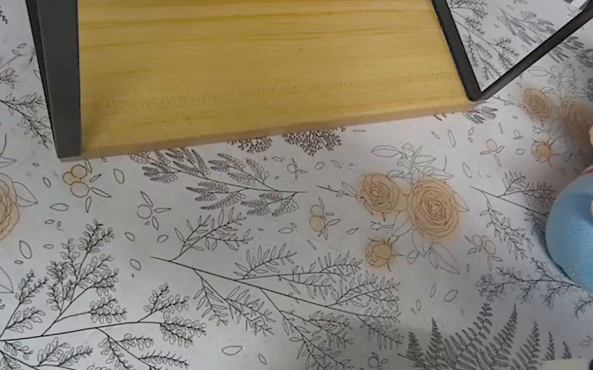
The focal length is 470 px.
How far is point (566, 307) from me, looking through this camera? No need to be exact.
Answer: 0.36 m or so.
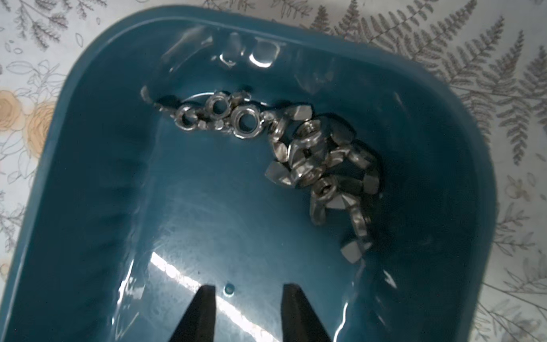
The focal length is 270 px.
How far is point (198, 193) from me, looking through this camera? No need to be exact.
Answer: 0.16 m or so.
